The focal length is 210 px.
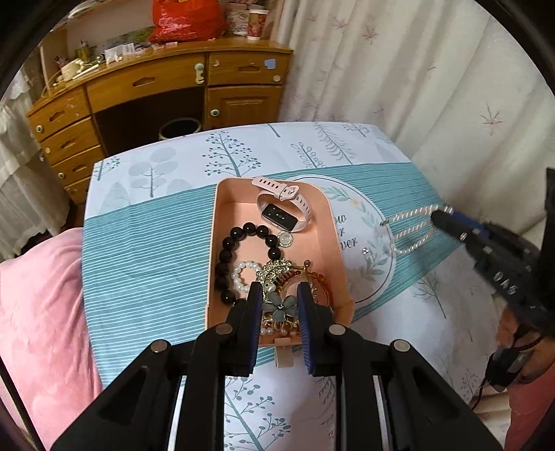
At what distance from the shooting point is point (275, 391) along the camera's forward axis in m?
0.17

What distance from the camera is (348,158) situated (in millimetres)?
368

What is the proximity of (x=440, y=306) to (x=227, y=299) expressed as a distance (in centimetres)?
31.4

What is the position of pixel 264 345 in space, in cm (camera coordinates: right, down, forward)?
(-0.9, 9.2, 16.1)

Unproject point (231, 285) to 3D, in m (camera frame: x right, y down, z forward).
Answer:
(-0.046, 0.052, 0.212)

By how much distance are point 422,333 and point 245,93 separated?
967 mm

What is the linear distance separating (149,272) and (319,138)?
370 millimetres

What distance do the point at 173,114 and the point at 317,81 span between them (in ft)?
1.97

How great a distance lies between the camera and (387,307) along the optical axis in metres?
0.23

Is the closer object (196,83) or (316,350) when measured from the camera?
(316,350)

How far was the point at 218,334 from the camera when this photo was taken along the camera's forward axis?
75mm

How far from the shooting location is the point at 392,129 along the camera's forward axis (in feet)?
1.57

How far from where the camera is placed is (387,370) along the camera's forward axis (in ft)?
0.20

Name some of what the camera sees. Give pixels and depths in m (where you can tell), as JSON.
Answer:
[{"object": "pink blanket", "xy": [37, 305]}, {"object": "red bag", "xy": [187, 21]}, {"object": "black bead bracelet", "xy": [228, 256]}, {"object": "pink tray", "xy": [213, 250], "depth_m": 0.191}, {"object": "wooden desk", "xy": [156, 90], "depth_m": 0.577}, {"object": "pink smartwatch", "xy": [282, 207], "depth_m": 0.277}]

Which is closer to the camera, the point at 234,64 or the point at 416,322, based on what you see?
the point at 416,322

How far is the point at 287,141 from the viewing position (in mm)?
358

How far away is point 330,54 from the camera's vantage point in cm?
49.0

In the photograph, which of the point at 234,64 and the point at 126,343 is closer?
the point at 126,343
